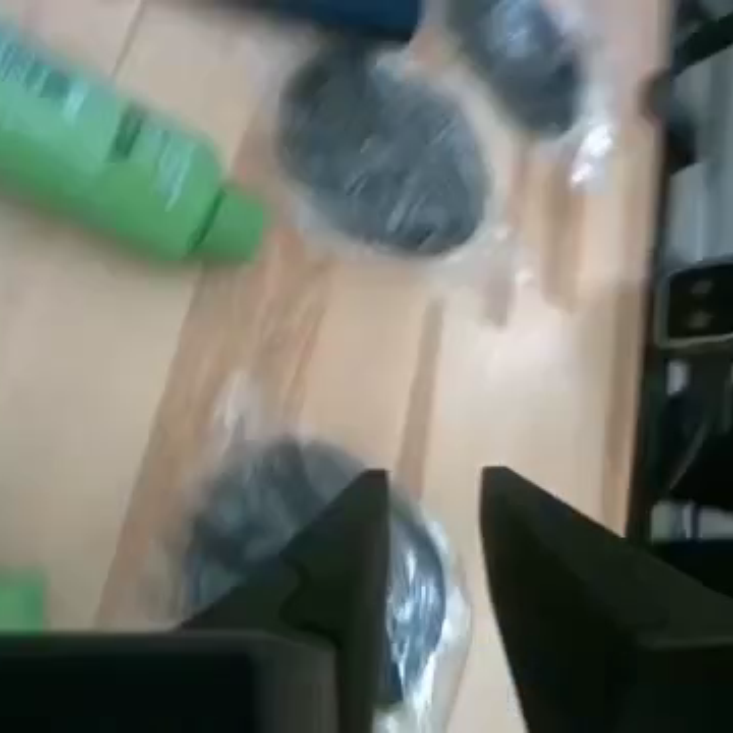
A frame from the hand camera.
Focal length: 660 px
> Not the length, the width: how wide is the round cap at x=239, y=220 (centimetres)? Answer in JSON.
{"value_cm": 1.5}
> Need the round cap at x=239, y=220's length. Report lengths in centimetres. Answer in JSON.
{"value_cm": 2.1}
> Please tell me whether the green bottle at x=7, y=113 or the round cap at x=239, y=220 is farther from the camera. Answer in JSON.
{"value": "round cap"}
